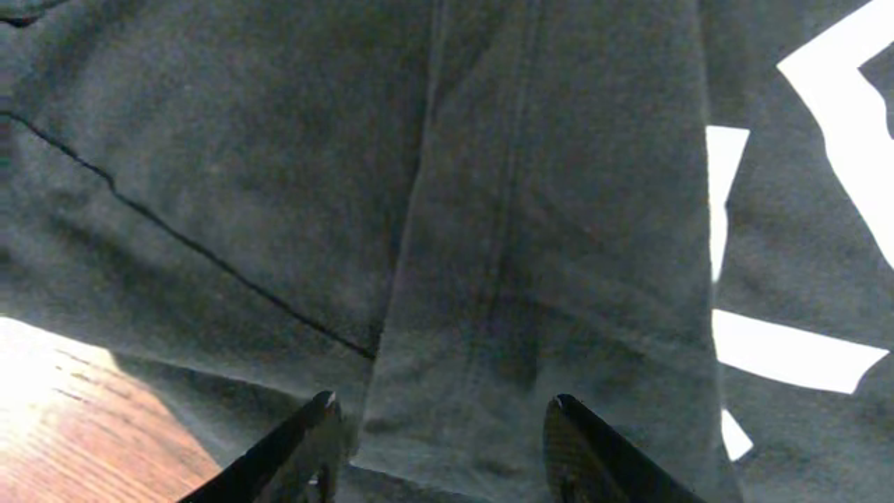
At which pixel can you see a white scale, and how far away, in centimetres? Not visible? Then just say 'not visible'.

not visible

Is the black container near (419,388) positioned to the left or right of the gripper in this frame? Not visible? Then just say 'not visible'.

not visible

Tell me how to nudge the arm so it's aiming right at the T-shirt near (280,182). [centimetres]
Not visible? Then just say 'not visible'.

Adjust 4.4 cm to the left and 3.7 cm up.

